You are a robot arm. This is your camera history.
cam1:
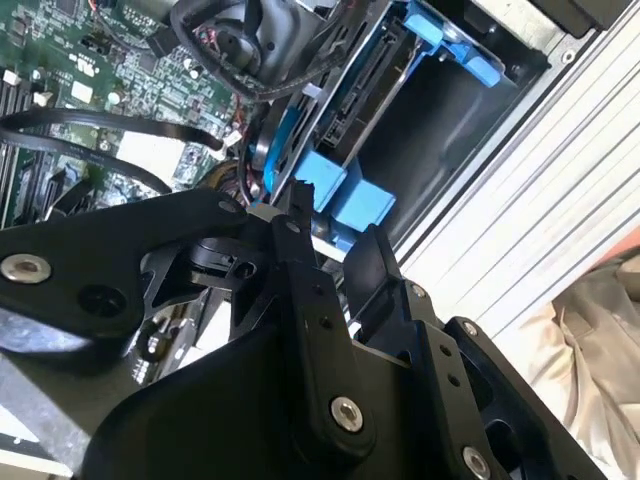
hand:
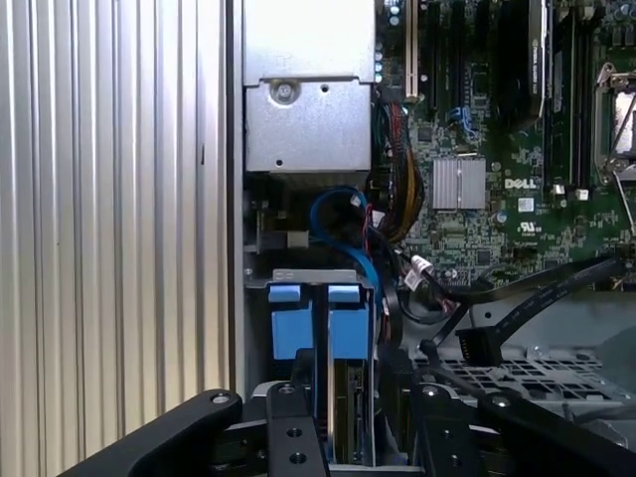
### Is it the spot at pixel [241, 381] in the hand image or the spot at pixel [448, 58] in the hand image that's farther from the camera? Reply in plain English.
The spot at pixel [448, 58] in the hand image is the farther one.

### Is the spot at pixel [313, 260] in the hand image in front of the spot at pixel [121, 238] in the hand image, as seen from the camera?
Yep

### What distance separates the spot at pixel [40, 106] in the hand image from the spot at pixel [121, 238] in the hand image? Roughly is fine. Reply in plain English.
It comes to 15 cm.

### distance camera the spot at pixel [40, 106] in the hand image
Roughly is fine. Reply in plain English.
Roughly 37 cm.

